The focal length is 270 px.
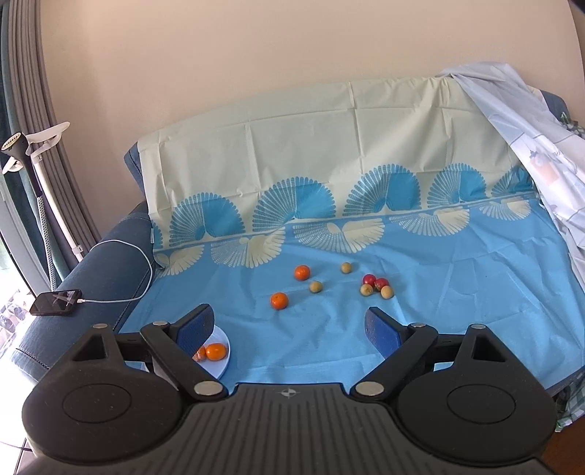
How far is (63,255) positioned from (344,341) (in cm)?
114.5

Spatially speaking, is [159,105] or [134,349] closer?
[134,349]

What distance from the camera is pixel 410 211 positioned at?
2.714 feet

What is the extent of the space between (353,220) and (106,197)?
1071 mm

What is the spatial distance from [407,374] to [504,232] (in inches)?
32.69

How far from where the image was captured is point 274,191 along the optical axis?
83.9cm

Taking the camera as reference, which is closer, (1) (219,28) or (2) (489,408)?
(2) (489,408)

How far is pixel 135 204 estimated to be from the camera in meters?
1.069

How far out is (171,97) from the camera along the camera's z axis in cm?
84.1

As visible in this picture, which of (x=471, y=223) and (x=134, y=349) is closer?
(x=134, y=349)

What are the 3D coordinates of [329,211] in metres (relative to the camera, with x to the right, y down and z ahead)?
(0.117, -0.101, 0.809)

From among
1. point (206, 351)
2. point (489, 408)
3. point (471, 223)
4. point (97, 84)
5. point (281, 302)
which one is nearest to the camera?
point (489, 408)

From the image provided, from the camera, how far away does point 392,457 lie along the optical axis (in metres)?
0.036

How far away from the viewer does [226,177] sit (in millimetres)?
827

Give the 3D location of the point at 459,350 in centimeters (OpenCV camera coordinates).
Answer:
(5.3, 3.3, 6.8)

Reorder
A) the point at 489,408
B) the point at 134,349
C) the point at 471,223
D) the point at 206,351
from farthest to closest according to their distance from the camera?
1. the point at 471,223
2. the point at 206,351
3. the point at 134,349
4. the point at 489,408

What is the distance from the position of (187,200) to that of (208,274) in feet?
0.866

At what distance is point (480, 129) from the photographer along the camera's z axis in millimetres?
739

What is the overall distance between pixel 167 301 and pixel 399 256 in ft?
2.074

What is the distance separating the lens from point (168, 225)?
85.4cm

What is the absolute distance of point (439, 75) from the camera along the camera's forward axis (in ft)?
2.457

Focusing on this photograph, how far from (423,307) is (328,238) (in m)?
0.358

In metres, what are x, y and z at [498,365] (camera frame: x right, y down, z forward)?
(0.059, 0.034, 0.055)
